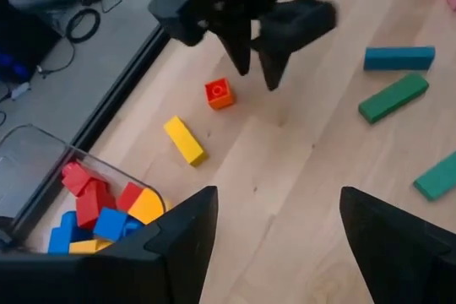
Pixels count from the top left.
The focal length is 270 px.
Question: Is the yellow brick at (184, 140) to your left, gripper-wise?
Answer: Yes

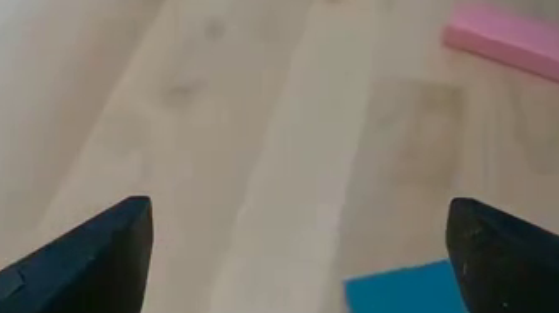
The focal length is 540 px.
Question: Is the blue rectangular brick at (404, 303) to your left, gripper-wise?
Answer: No

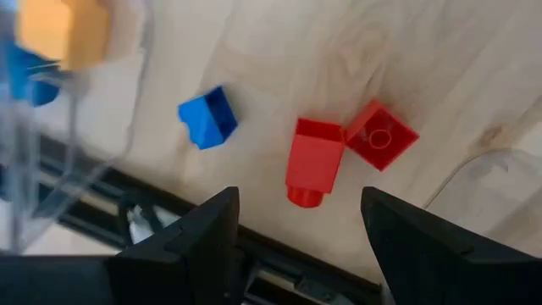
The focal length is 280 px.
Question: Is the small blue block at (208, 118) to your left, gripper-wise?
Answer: Yes

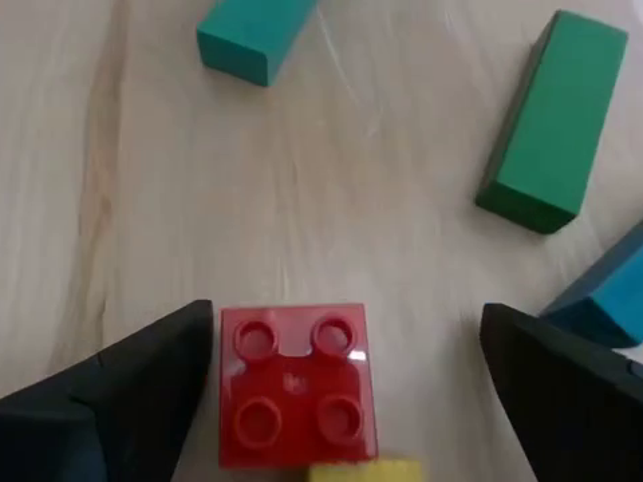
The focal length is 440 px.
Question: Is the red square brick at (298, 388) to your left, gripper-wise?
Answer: Yes

